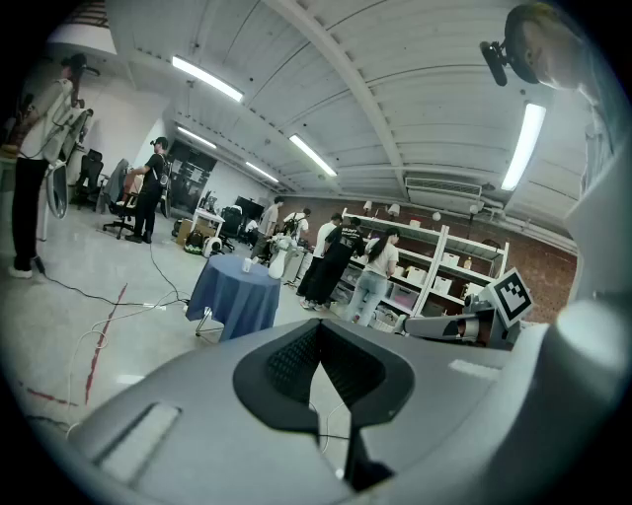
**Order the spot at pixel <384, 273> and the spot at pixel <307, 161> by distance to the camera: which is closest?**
the spot at pixel <384, 273>

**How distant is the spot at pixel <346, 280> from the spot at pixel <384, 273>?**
1.12 m

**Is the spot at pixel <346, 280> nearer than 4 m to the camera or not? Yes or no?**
yes

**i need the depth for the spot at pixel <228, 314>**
0.70 m

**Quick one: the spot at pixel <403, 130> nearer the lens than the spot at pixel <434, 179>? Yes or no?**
yes

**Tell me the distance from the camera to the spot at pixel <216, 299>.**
0.67 m

